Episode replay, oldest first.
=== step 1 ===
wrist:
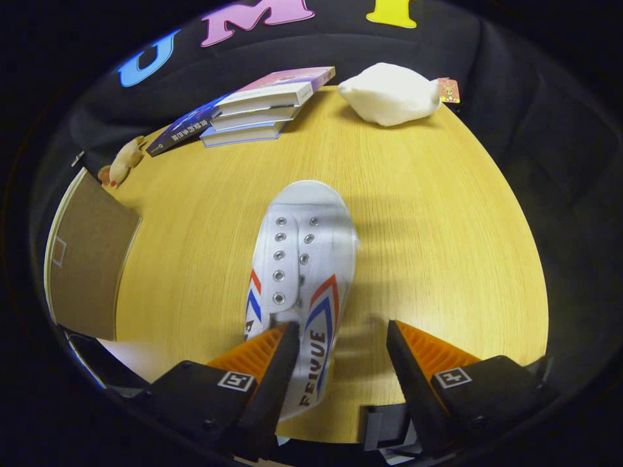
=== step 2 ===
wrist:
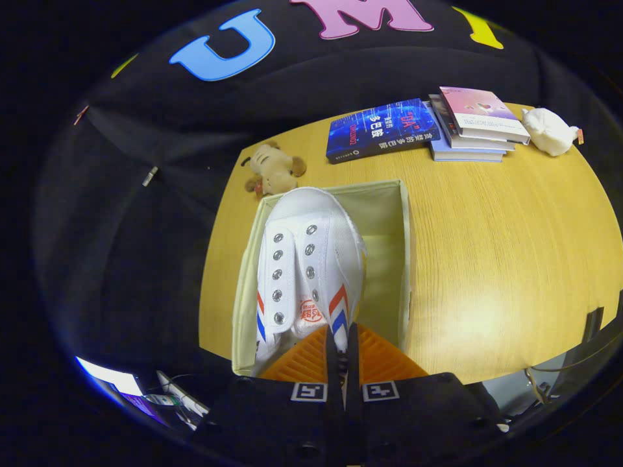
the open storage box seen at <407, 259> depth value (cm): 17
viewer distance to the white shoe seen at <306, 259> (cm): 15
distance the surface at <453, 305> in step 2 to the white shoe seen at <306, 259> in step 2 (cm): 28
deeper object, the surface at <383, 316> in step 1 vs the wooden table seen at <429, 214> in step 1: wooden table seen at <429, 214> in step 1
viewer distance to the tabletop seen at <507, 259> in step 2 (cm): 24
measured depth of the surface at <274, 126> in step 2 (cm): 72
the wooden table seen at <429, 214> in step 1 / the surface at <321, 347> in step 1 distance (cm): 19
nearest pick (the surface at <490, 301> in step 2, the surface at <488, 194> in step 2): surface at <490, 301> in step 2
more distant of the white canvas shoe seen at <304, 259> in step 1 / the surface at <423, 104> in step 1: surface at <423, 104> in step 1
